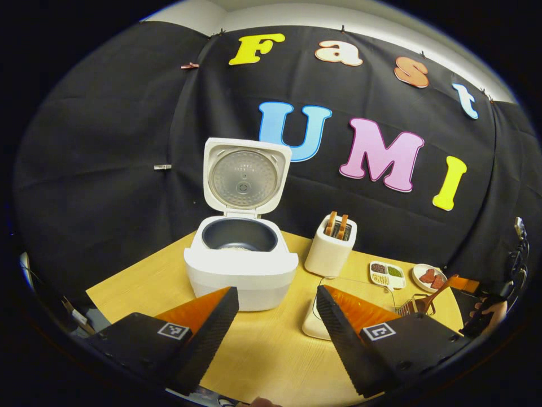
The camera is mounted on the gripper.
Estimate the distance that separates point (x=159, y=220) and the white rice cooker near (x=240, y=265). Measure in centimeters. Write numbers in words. Eighty-four centimetres.
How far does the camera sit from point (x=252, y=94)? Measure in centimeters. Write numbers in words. Seventy-one centimetres.
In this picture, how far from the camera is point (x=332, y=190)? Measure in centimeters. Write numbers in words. Seventy-five centimetres.
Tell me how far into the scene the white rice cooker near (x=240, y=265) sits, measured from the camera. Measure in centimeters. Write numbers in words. Twenty-nine centimetres.
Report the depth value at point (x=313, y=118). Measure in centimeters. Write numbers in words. Sixty-eight centimetres.
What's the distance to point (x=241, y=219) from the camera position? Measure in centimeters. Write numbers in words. Fifty-three centimetres.
